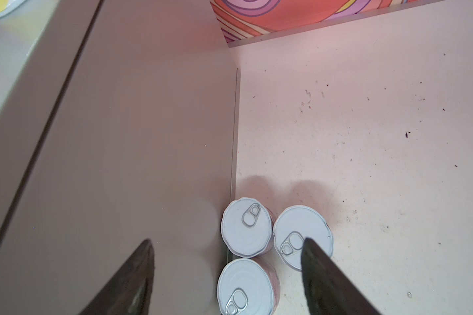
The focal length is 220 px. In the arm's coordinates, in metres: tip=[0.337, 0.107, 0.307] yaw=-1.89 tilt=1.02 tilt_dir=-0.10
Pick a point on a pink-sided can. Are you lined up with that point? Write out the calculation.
Pink-sided can: at (248, 289)
Spot straight below the gripper: (283, 255)
Error right in the image ≈ -0.048 m
Error up in the image ≈ -0.035 m
Image right, in the arm's axes = (cos(yaw), sin(yaw)) = (cos(-1.89), sin(-1.89)) = (-0.314, -0.949)
Image up, in the arm's axes = (-sin(yaw), cos(yaw)) = (0.949, -0.314)
Move = error right × image right + error up × image up = -0.048 × (-0.314, -0.949) + (-0.035) × (0.949, -0.314) = (-0.018, 0.057) m
Goal = tip + move = (0.337, 0.107) + (-0.018, 0.057) = (0.319, 0.164) m
Length of the move = √((-0.018)² + 0.057²) = 0.060 m
Lined up (within 0.02 m)? 0.060 ≥ 0.02, so no
